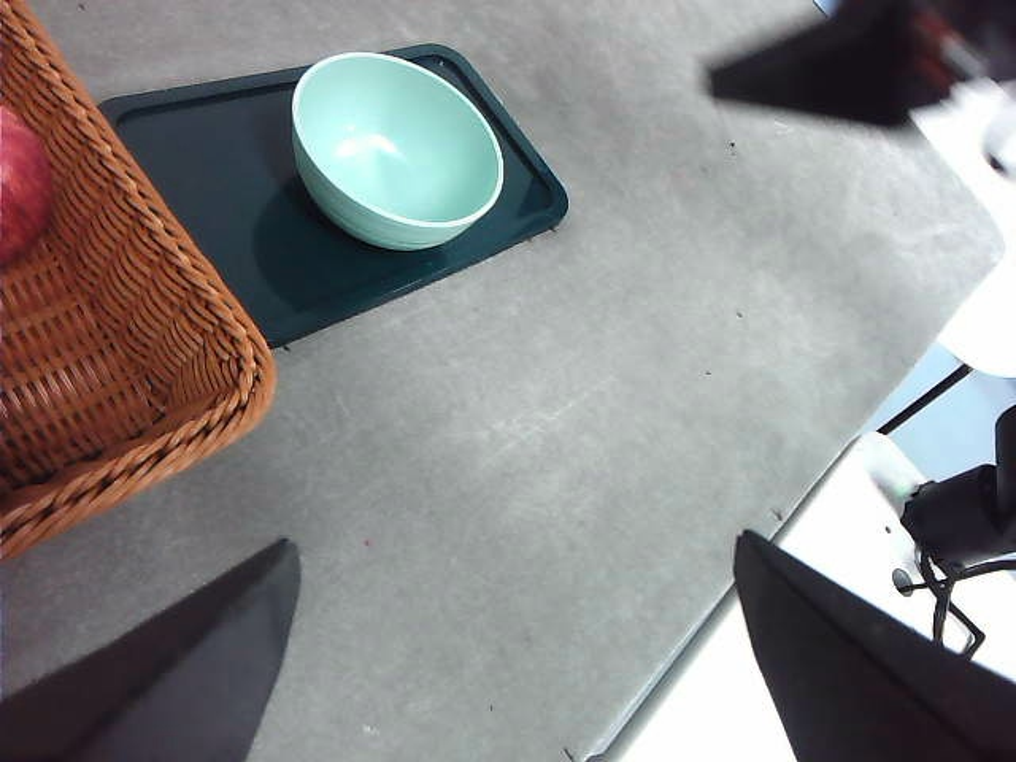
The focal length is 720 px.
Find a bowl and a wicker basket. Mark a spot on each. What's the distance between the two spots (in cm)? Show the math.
Bowl: pixel (400, 162), depth ≈ 46.1 cm
Wicker basket: pixel (135, 365), depth ≈ 33.0 cm
Offset in the image plane ≈ 16.6 cm
Depth offset = 46.1 − 33.0 = 13.1 cm
Total distance = √(offset in the image plane² + depth offset²) = √(16.6² + 13.1²) = 21.1 cm
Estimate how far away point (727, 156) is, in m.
0.658
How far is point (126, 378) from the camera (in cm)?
32.7
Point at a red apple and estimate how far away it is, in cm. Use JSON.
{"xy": [26, 175], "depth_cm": 28.3}
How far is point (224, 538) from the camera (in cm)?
32.3
